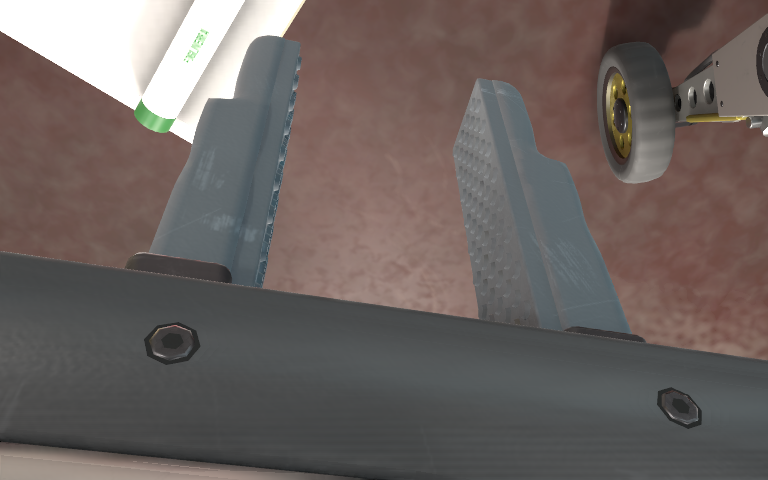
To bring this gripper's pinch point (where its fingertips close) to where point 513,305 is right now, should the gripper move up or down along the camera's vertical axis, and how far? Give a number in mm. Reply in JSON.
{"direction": "down", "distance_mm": 42}

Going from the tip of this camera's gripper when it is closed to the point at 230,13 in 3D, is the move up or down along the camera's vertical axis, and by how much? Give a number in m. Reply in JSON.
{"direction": "up", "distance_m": 0.061}

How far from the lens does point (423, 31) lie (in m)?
1.03

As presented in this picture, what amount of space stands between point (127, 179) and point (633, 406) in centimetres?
121.0

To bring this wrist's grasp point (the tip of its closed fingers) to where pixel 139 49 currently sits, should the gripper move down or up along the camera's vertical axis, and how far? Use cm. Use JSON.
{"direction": "up", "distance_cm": 5.3}

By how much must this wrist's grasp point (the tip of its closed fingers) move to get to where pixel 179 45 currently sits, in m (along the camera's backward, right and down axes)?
(-0.128, -0.085, -0.050)

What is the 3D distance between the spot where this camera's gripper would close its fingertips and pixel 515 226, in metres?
0.06

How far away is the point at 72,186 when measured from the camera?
1.18 meters

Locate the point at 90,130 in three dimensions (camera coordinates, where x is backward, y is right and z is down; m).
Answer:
(-1.119, -0.498, -0.186)

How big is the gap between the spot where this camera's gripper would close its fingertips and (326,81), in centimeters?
95.8

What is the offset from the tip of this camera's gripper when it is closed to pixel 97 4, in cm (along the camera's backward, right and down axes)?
(-13.4, -12.2, -6.9)

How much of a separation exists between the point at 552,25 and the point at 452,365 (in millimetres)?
1057

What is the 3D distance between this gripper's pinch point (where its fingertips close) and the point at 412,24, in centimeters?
93.0

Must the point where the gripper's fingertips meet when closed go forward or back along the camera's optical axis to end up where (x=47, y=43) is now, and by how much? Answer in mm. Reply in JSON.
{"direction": "forward", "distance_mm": 143}

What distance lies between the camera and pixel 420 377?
0.206ft

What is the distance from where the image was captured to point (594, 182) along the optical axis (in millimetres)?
1181

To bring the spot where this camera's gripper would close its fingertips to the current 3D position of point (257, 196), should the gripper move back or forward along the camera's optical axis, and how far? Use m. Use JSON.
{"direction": "back", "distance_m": 0.051}

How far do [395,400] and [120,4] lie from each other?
0.28 meters

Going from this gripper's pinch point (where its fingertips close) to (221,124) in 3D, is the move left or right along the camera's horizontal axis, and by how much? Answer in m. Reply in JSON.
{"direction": "left", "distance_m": 0.026}

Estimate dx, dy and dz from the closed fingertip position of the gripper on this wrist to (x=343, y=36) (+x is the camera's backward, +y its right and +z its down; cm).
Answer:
(-88.7, -6.3, -28.8)
